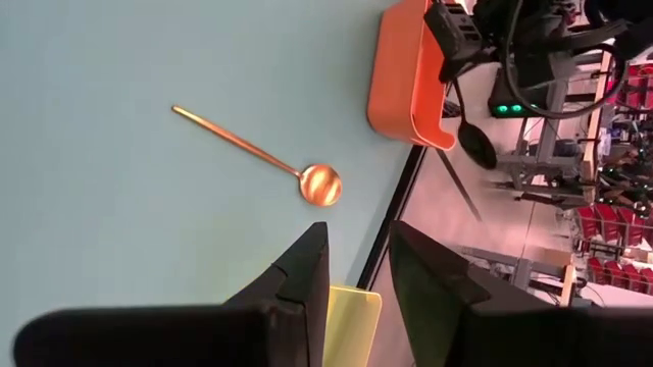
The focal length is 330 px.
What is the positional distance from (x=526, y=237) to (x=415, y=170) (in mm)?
5143

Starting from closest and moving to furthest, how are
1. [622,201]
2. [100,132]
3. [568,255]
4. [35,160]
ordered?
1. [35,160]
2. [100,132]
3. [622,201]
4. [568,255]

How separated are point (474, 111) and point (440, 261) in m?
3.420

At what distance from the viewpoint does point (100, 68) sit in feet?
0.770

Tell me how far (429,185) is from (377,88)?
217.8cm

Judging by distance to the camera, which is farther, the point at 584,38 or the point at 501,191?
the point at 501,191

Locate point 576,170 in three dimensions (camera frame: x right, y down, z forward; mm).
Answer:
(2323, -101, 3027)

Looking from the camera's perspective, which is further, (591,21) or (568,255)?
(568,255)

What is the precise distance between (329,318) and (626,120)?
3.909m

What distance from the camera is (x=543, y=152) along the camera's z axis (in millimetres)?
3167

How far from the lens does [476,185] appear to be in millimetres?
3288

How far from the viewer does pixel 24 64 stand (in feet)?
0.677

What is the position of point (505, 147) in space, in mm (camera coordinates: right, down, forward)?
(2046, -390, 3736)

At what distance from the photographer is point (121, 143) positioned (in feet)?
0.816

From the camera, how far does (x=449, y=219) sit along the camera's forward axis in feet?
9.321

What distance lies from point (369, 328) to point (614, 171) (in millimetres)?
3758

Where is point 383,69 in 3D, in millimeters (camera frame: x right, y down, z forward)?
(78, -151, 445)

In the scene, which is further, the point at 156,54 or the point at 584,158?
the point at 584,158

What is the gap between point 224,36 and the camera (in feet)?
0.988

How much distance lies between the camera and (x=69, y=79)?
0.731ft

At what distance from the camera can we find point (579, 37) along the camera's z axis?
291 millimetres

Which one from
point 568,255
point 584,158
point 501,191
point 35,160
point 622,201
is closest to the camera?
point 35,160

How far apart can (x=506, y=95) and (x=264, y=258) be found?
365.5 cm
